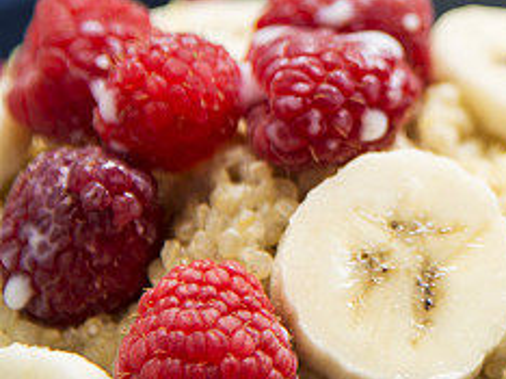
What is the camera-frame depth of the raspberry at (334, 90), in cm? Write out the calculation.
Edges: (252, 88), (422, 88)
Actual size across the view ≈ 2.0 cm
Apparent size = 422 − 252 = 170 px
Focal length ≈ 3700 px
Depth = focal length × actual size / apparent size = 3700 × 2.0 / 170 = 43.5 cm
